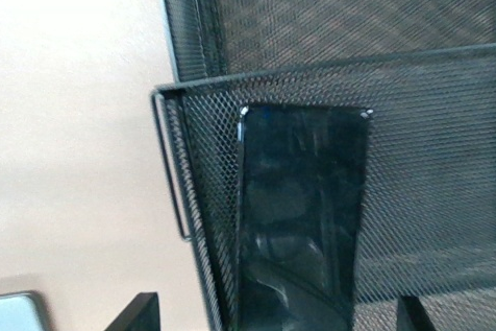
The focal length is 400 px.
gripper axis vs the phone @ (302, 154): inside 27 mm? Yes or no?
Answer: No
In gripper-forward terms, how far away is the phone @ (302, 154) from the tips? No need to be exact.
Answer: 8 cm
